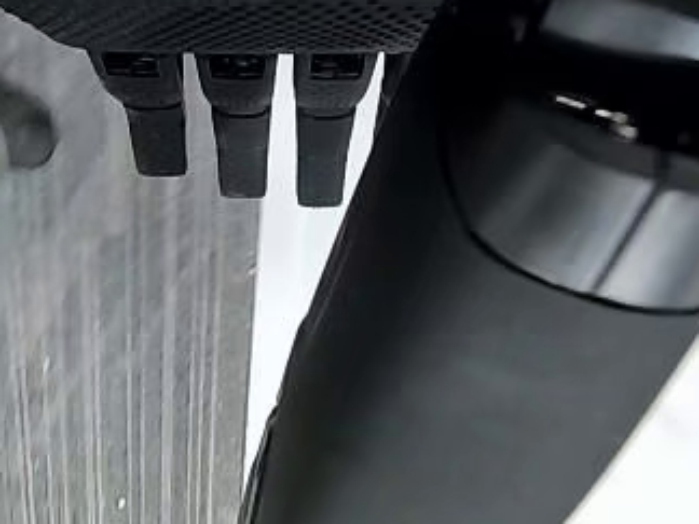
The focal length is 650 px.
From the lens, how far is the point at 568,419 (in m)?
0.066

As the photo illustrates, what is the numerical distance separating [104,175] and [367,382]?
626 millimetres

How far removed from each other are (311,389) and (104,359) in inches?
28.30

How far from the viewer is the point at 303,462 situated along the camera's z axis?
75mm

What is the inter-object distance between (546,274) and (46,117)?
1.979ft

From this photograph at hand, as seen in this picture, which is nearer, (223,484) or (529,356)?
(529,356)

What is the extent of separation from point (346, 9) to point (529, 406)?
0.154 feet

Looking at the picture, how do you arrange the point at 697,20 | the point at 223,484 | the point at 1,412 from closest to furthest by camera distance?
the point at 697,20
the point at 1,412
the point at 223,484

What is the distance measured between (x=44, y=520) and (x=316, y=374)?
0.844 meters

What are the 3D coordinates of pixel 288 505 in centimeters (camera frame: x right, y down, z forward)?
(-0.7, 2.8, 7.9)

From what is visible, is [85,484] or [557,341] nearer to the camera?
[557,341]

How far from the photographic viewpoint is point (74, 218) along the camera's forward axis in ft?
2.082

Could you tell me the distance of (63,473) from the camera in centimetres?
76.7

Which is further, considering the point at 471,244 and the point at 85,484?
the point at 85,484

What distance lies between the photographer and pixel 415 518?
0.074 metres

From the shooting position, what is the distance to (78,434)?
2.479 feet

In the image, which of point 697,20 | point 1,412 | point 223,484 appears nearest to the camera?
point 697,20

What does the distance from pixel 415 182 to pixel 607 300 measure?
0.019 metres

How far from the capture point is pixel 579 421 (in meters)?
0.066

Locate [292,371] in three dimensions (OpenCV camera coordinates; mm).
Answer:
(-7, 13, 79)

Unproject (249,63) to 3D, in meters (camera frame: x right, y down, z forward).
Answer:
(-0.020, -0.040, 0.127)

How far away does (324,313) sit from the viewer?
0.071 m

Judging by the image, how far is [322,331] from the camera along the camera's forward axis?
0.233 ft
